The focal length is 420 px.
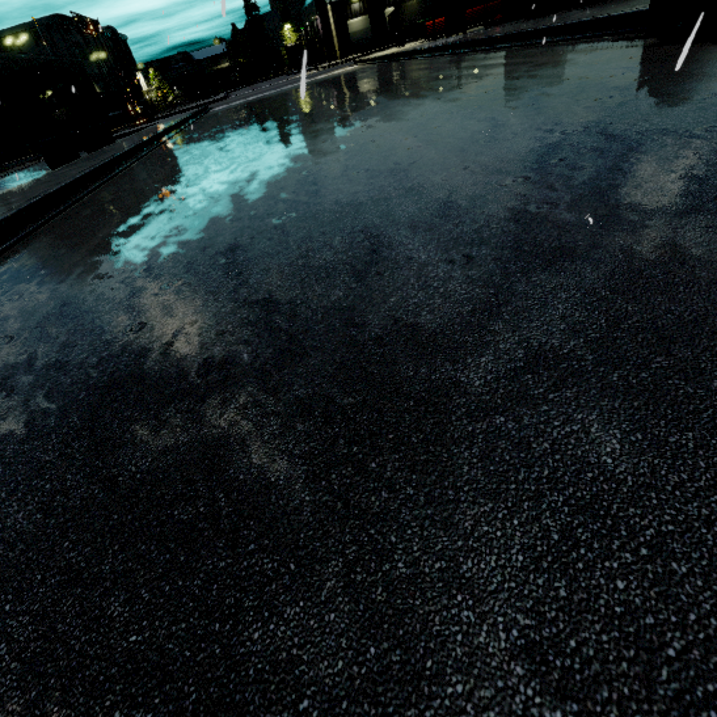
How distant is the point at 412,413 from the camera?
4.66 feet

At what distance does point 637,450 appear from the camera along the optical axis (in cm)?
114

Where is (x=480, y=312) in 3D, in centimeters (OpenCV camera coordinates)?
(51, -19, 182)

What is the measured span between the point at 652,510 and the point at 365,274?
172 cm

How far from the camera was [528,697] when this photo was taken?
77 centimetres

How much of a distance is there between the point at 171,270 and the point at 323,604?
9.52 feet

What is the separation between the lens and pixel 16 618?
1097 mm

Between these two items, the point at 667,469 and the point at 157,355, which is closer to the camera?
the point at 667,469

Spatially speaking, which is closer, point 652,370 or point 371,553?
point 371,553

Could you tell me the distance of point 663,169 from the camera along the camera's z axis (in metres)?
2.62

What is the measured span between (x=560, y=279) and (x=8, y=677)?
2268 millimetres

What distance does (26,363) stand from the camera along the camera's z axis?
241cm

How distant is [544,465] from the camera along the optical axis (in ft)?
3.80

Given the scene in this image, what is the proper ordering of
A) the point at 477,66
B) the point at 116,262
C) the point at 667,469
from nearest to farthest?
the point at 667,469
the point at 116,262
the point at 477,66

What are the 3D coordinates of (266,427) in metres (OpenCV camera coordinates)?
(-0.34, 0.25, 1.51)

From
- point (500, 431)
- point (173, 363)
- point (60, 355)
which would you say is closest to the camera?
point (500, 431)

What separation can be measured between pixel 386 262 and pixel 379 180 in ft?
6.04

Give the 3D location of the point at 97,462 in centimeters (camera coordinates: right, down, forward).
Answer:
(-101, 40, 156)

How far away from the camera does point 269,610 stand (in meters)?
0.99

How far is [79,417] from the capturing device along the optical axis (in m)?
1.83

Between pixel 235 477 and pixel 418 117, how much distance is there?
633cm

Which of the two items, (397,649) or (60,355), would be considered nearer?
(397,649)

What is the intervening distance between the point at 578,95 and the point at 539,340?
468cm
